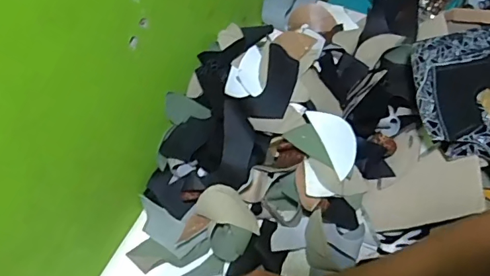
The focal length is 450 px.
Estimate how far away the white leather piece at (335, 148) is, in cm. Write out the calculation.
Edges: (308, 110), (343, 180)
Physical size ~ 10.9 cm
Size in pixels = sqrt((343 - 308)**2 + (180 - 110)**2) = 78 px
Depth = focal length * physical size / size in pixels = 450 * 10.9 / 78 = 62.9 cm
